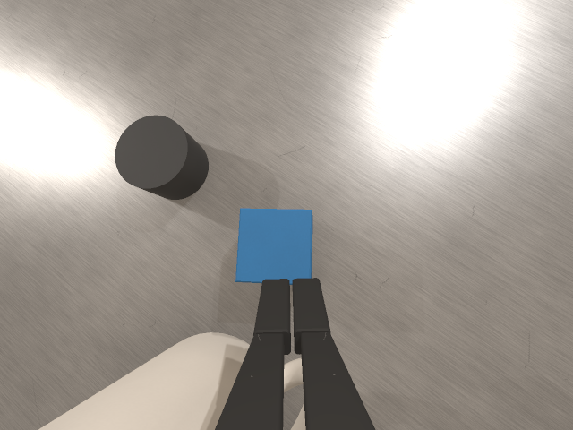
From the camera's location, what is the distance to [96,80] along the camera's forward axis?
7.58 inches

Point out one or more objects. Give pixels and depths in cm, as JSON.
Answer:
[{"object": "cap", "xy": [161, 158], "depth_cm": 14.6}, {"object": "block", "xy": [274, 245], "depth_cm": 12.7}]

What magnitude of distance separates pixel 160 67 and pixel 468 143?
0.669 ft

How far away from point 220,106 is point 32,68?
149mm

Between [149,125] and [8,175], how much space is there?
12.5cm

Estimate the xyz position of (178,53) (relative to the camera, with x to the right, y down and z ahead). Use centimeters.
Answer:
(-7.5, -11.2, 18.9)

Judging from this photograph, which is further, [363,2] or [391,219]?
[363,2]

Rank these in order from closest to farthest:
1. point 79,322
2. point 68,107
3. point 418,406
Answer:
point 418,406 < point 79,322 < point 68,107

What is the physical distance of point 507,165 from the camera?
15.4 centimetres

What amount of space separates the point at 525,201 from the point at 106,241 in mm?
249

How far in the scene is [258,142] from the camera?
0.566ft

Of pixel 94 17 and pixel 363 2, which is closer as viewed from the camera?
pixel 363 2

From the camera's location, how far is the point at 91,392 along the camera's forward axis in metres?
0.160

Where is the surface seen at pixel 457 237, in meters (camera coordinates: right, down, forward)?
(0.095, 0.013, 0.151)

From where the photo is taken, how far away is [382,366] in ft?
0.478

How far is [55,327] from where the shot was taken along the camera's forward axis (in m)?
0.168

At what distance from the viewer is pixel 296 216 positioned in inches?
5.02

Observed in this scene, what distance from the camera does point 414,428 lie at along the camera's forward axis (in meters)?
0.140
